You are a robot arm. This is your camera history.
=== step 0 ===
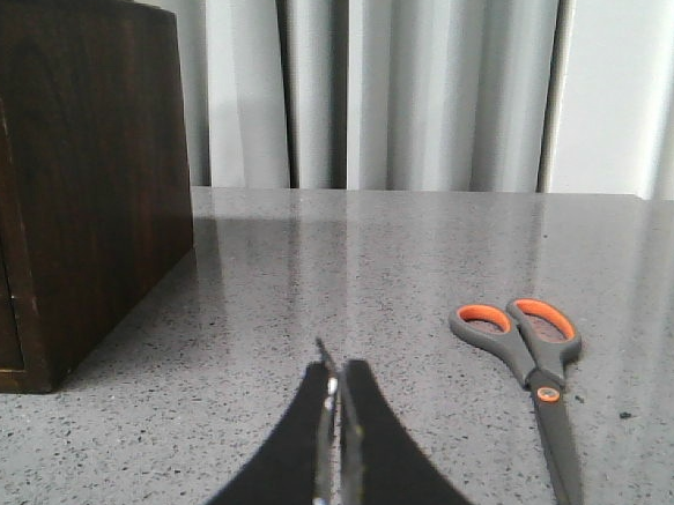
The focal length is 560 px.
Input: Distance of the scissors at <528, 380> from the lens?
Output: 0.308 meters
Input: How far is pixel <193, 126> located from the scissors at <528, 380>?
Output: 0.595 meters
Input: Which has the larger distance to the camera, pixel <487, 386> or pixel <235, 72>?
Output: pixel <235, 72>
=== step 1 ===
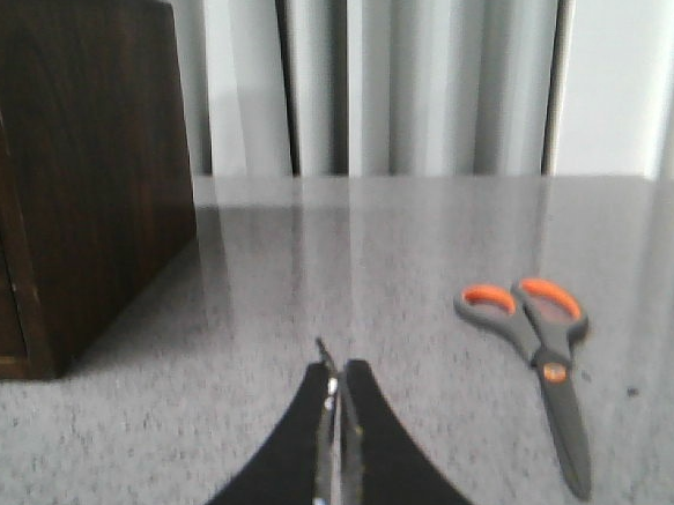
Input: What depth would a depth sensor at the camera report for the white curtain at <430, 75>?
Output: 0.704 meters
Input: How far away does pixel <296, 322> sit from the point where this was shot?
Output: 0.366 meters
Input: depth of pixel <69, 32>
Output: 0.310 meters
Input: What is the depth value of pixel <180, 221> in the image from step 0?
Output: 0.497 meters
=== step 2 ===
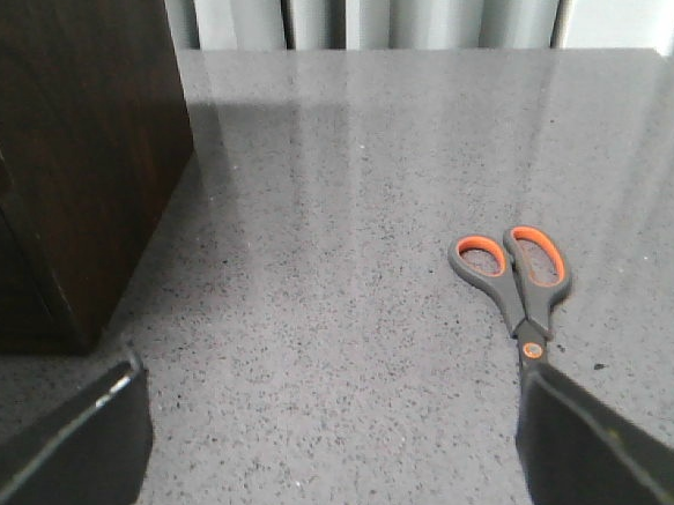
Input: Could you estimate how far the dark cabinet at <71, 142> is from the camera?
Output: 0.312 meters
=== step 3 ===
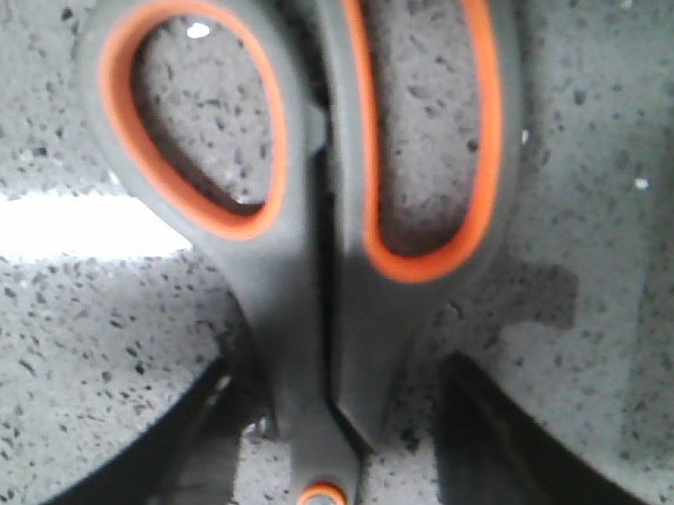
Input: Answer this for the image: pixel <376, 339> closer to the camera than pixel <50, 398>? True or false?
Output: true
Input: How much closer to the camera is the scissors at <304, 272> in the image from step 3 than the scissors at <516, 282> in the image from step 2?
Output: 0.271 meters
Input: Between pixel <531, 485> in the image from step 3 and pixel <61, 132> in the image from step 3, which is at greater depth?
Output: pixel <61, 132> in the image from step 3
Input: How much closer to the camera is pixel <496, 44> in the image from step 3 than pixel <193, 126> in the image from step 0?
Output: 0.667 meters
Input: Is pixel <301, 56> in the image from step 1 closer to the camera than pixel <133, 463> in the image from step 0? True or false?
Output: false
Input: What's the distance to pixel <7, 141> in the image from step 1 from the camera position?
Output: 0.262 meters
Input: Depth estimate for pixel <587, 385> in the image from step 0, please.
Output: 0.314 meters
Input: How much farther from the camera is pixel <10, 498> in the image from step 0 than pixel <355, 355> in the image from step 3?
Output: 0.128 meters
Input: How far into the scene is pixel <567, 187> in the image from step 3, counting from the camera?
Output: 0.112 meters
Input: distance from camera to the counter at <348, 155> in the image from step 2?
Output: 0.515 meters
